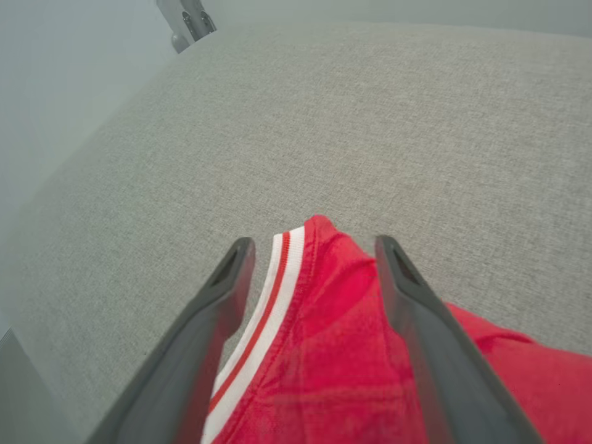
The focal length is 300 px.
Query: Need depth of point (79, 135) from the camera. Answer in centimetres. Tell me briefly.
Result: Roughly 68.0 cm.
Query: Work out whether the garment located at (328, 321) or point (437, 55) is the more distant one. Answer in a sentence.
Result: Point (437, 55) is the farther one.
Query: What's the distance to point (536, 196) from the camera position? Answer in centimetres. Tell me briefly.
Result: About 17.2 cm from the camera.
